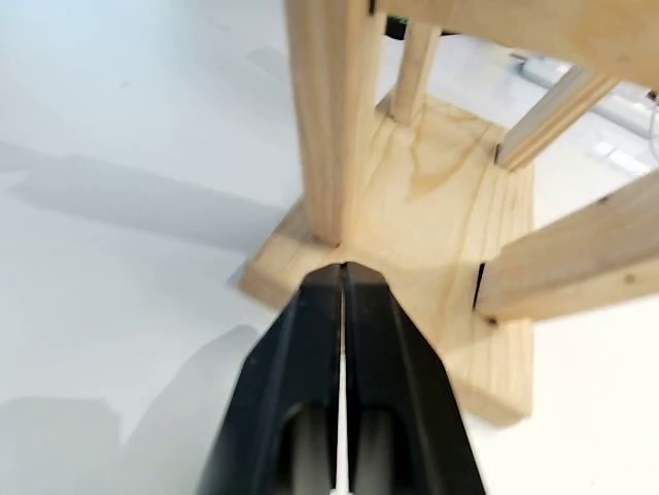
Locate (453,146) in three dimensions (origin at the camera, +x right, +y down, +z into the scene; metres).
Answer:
(0.091, -0.088, 0.239)

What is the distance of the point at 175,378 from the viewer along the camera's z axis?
123 millimetres

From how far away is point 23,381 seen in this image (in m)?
0.111

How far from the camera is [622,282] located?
9.4 cm

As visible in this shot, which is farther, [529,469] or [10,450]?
[529,469]

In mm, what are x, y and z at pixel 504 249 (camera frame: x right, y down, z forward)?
(83, -7, 154)

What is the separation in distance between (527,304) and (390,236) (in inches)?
2.76

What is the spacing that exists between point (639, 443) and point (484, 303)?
0.367ft

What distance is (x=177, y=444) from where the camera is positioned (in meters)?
0.111

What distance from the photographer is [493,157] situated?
245 millimetres

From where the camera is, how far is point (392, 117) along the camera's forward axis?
235 millimetres

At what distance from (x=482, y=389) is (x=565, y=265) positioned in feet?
0.182

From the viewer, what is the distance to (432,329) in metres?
0.140

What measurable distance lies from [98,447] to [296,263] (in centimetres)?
9.5

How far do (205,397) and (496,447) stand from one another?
0.409ft

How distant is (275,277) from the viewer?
13.5cm

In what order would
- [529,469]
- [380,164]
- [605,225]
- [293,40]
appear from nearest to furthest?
[293,40]
[605,225]
[529,469]
[380,164]

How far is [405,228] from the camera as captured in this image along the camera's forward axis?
6.82 inches

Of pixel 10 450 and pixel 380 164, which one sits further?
pixel 380 164

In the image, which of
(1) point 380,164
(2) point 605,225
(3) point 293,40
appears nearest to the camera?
(3) point 293,40

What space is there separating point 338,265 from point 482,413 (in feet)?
0.316

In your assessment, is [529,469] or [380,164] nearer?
[529,469]

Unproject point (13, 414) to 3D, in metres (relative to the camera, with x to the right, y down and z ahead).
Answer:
(-0.110, 0.052, 0.104)
